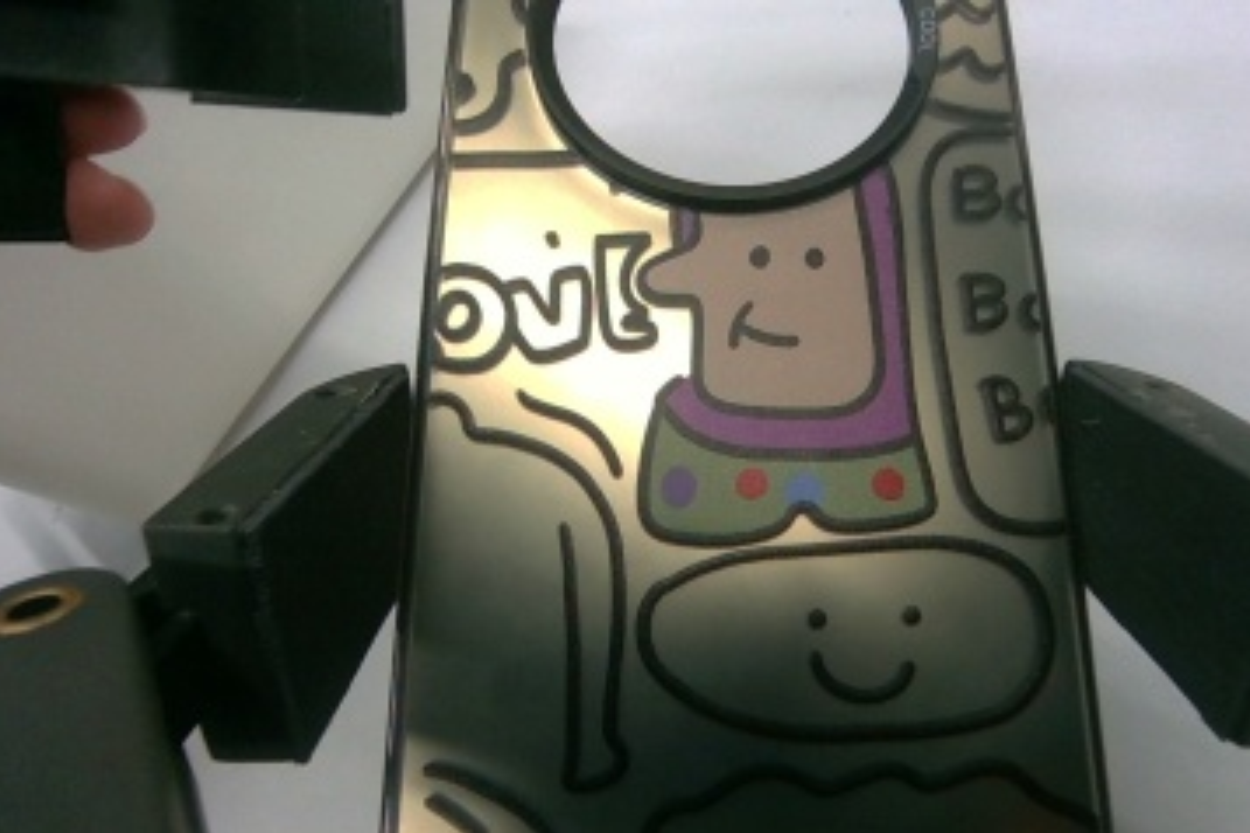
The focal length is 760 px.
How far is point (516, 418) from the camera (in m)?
0.082
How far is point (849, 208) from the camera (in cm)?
8.8
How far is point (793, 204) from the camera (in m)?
0.088
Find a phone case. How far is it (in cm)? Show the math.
Location: (744, 621)
Edge pixels: (421, 420), (1052, 420)
Size in pixels = 1052 − 421 = 631 px
Physical size ≈ 6.8 cm
Distance = focal length × physical size / size in pixels = 760 × 6.8 / 631 = 8.2 cm
